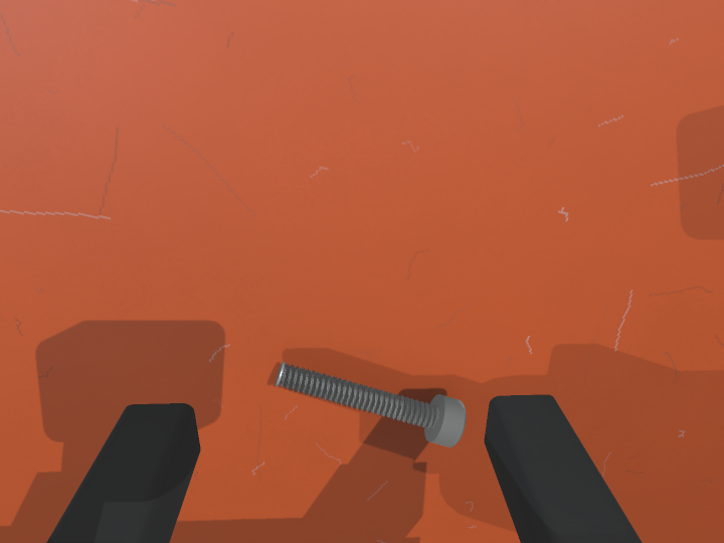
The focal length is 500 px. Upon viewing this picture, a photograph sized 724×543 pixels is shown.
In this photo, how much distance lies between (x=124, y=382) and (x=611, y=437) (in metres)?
0.125

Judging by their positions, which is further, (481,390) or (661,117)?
(481,390)

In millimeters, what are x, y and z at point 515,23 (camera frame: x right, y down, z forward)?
(28, -45, 92)

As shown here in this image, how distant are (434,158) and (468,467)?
0.276 ft

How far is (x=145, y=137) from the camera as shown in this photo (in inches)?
3.85

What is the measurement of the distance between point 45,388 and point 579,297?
0.421ft

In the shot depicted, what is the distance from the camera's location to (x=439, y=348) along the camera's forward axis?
0.120 meters

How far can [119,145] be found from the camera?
0.098 m

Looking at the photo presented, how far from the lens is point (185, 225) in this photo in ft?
0.346

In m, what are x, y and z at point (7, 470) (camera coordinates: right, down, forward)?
(-0.093, 0.052, 0.131)

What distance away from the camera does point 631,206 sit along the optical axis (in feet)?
0.349

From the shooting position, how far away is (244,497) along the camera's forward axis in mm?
138

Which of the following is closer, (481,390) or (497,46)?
(497,46)

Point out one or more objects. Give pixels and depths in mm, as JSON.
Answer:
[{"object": "bolt", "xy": [432, 416], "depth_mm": 118}]

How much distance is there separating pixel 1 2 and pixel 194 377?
83 millimetres

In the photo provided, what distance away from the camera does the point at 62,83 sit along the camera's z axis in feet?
0.307

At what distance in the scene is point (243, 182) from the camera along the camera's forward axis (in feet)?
0.335
